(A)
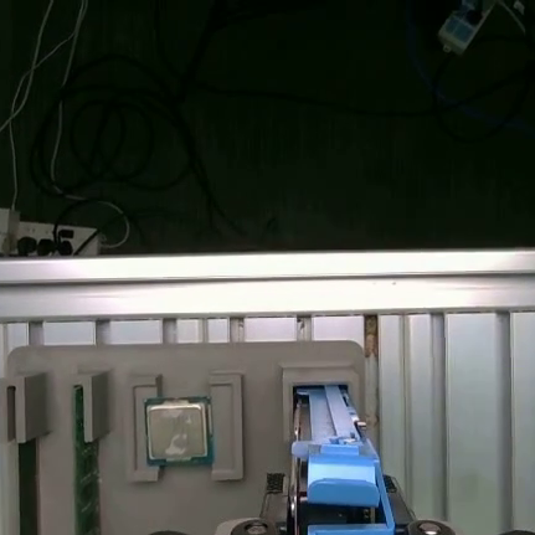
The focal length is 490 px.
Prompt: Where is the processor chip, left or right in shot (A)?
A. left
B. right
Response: A

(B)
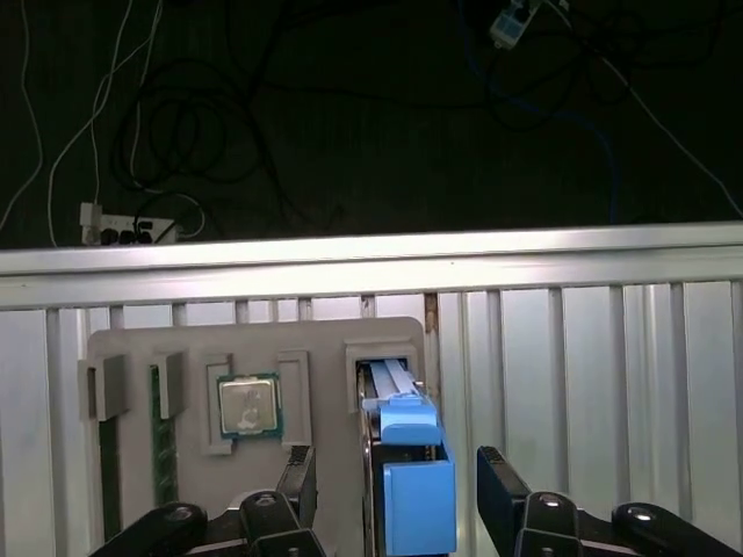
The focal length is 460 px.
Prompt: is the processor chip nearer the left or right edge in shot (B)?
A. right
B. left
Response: B

